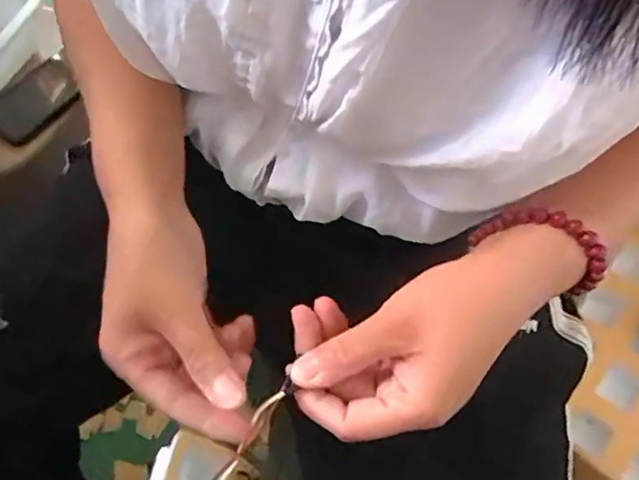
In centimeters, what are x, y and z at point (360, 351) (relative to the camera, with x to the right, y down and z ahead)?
(1.7, 5.5, 27.2)

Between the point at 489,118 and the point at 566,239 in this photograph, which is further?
the point at 566,239

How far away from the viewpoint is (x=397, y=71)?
252 millimetres

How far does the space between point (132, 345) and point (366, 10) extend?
0.602 ft

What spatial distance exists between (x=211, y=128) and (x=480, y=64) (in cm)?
17.4

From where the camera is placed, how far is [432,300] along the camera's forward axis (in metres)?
0.275

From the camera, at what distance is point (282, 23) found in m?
0.245

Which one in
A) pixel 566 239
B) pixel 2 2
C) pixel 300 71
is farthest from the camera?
pixel 2 2

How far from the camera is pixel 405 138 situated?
280mm

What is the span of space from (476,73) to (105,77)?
199mm

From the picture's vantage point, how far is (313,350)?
279 millimetres

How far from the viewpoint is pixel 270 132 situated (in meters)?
0.347

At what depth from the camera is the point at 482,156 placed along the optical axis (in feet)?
0.870

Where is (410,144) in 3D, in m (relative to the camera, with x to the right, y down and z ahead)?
(0.039, -0.044, 0.281)

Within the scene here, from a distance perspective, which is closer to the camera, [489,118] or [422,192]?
[489,118]

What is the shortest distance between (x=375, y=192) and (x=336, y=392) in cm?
12.1

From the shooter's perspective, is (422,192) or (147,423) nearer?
(422,192)

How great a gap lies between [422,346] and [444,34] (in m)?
0.133

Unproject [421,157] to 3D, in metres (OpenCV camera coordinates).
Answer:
(0.044, -0.038, 0.282)

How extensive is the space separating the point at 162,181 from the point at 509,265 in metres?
0.185

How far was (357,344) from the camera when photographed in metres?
0.274

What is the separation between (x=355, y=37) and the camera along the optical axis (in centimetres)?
22.7

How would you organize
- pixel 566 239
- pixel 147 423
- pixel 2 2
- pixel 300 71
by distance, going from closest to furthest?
pixel 300 71
pixel 566 239
pixel 2 2
pixel 147 423
